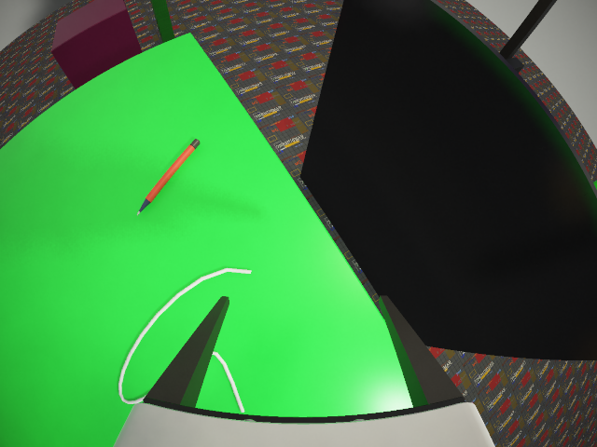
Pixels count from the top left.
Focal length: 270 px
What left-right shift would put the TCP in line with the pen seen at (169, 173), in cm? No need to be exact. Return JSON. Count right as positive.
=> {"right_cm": -14}
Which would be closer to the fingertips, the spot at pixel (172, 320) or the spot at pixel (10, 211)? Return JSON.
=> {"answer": "spot at pixel (172, 320)"}
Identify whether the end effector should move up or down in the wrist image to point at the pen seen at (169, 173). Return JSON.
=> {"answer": "up"}
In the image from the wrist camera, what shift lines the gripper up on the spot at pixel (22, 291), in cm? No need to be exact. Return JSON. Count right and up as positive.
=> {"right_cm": -34, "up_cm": -5}
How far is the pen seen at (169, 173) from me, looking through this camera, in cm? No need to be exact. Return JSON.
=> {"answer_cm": 26}
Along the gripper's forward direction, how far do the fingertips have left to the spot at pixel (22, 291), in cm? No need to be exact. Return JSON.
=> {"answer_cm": 2}
